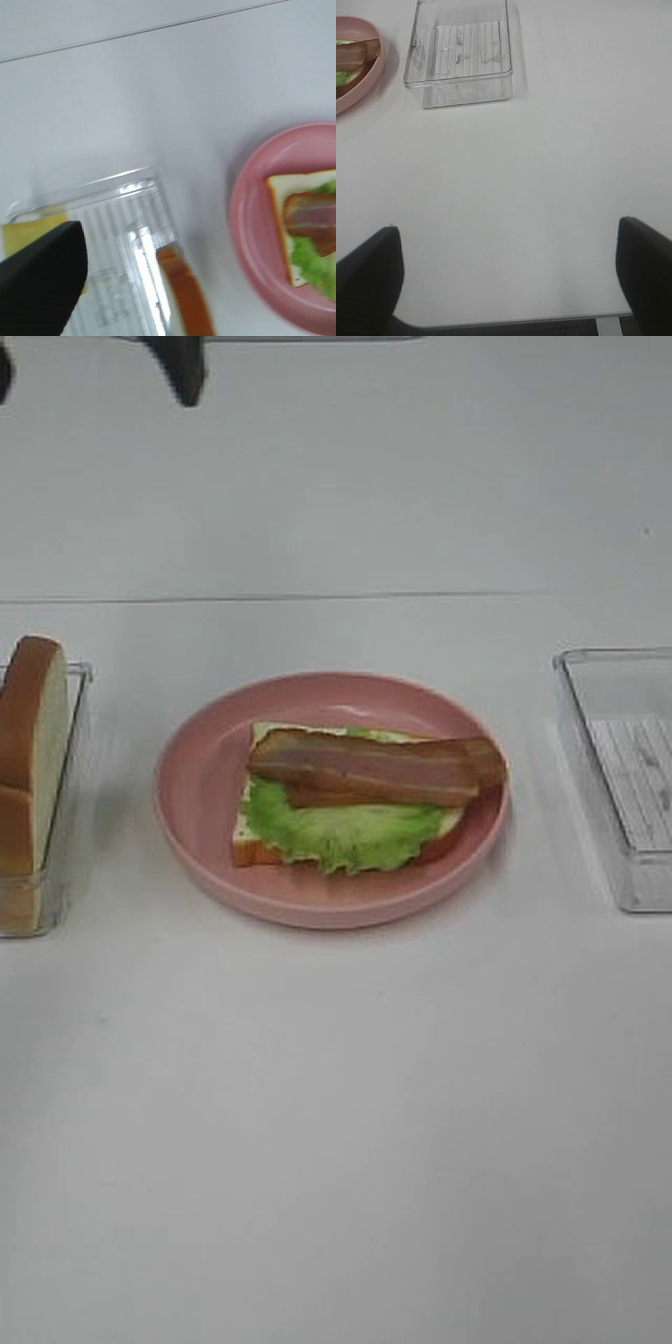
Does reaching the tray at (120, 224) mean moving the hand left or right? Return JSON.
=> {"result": "left"}
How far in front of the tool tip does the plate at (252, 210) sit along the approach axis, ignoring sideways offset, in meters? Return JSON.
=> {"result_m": 0.209}
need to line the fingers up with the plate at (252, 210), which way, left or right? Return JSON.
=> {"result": "right"}
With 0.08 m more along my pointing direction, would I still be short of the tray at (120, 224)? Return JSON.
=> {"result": true}
